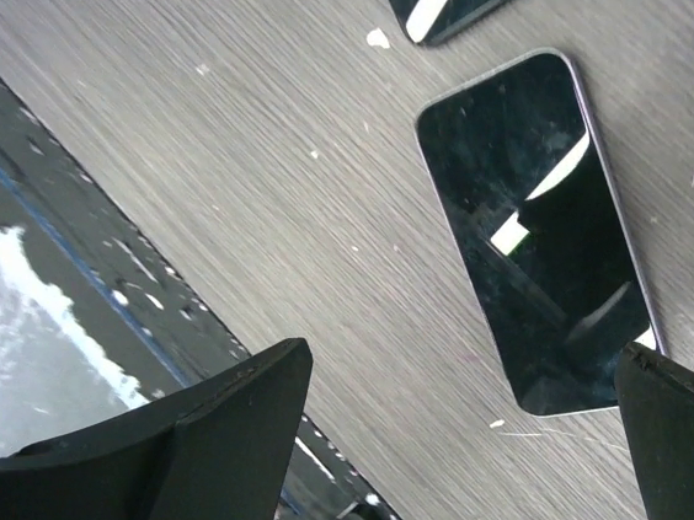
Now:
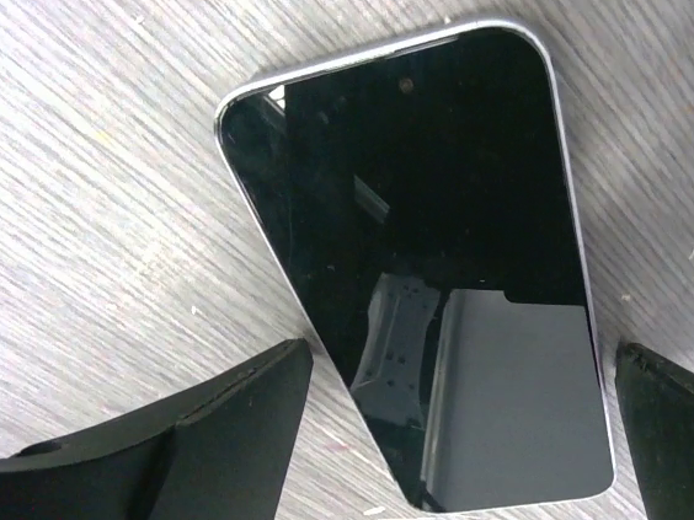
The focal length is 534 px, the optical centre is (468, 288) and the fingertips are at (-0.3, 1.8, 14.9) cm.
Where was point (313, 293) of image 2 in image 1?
[457, 222]
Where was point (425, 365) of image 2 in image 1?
[532, 269]
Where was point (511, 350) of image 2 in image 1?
[578, 259]
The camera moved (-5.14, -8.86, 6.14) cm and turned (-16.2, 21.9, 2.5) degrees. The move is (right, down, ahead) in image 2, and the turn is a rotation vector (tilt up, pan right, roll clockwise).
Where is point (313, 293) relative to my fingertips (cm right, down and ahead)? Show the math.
In image 1: (457, 222)
Lens distortion: small
With the camera's turn undone = (457, 222) rotated by (16.2, -21.9, -2.5) degrees = (221, 48)
Disparity in y = 48 - 293 = -245 px
Pixels from centre = 48 - 288 = -240 px
Depth = (focal length * move down - pixels from centre * move ahead) / disparity = (534 * (-8.86) - (-240) * 6.14) / (-245) = (-4731.24 - (-1473.6)) / (-245) = -3257.64 / (-245) = 13.3 cm
Right of the camera = (x - centre x) * depth / focal length = (313 - 468) * 13.3 / 534 = -3.9 cm
Down from the camera = (y - centre y) * depth / focal length = (293 - 288) * 13.3 / 534 = 0.1 cm
Offset = (right, down, depth) - fingertips = (-3.9, 0.1, 13.3) - (-0.3, 1.8, 14.9) = (-3.6, -1.7, -1.6) cm
If I closed now, would that point be between the fingertips? no
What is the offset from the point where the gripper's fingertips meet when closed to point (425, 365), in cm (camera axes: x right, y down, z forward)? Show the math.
In image 1: (532, 269)
Lens distortion: small
With the camera's turn undone = (532, 269) rotated by (16.2, -21.9, -2.5) degrees = (316, 109)
Disparity in y = 109 - 365 = -256 px
Pixels from centre = 109 - 288 = -179 px
Depth = (focal length * move down - pixels from centre * move ahead) / disparity = (534 * (-8.86) - (-179) * 6.14) / (-256) = (-4731.24 - (-1099.06)) / (-256) = -3632.18 / (-256) = 14.2 cm
Right of the camera = (x - centre x) * depth / focal length = (425 - 468) * 14.2 / 534 = -1.1 cm
Down from the camera = (y - centre y) * depth / focal length = (365 - 288) * 14.2 / 534 = 2.0 cm
Offset = (right, down, depth) - fingertips = (-1.1, 2.0, 14.2) - (-0.3, 1.8, 14.9) = (-0.8, 0.2, -0.7) cm
If I closed now, would that point be between the fingertips? yes
